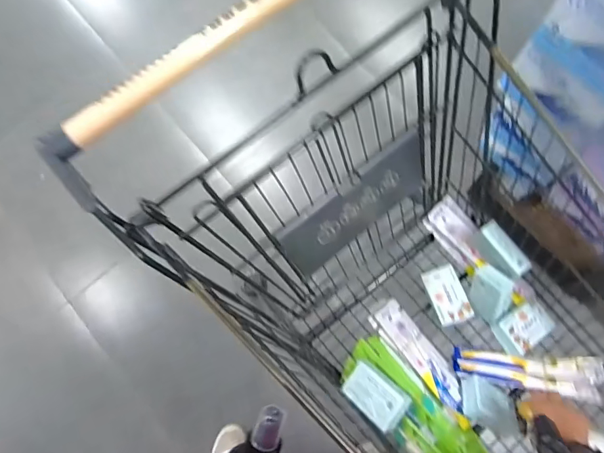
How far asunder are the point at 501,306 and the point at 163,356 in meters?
0.947

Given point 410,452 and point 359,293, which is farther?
point 359,293

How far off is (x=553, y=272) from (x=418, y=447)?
2.052ft

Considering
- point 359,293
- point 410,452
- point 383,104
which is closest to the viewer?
point 383,104

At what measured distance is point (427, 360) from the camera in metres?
0.745

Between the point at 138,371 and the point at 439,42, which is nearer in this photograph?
the point at 439,42

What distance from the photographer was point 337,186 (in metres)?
0.628

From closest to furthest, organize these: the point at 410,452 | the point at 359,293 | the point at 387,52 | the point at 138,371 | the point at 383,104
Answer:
1. the point at 387,52
2. the point at 383,104
3. the point at 410,452
4. the point at 359,293
5. the point at 138,371

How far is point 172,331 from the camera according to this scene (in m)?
1.315

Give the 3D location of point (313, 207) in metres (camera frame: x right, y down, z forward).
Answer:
(0.017, -0.026, 0.622)

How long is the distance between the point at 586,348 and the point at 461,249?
0.841ft

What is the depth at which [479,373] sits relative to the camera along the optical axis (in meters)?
0.730

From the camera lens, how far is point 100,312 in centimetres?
136.3

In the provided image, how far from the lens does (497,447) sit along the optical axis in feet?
2.380

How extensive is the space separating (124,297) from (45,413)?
36.3 centimetres

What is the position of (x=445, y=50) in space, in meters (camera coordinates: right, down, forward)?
(0.186, -0.228, 0.580)

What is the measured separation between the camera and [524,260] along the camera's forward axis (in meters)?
0.731

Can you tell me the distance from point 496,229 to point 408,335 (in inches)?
9.15

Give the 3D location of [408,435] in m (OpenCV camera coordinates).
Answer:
(0.168, 0.328, 0.706)

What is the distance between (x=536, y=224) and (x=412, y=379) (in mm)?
607

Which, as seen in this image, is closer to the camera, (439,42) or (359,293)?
(439,42)

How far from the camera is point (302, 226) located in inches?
25.05

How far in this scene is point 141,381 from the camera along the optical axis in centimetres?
129.3
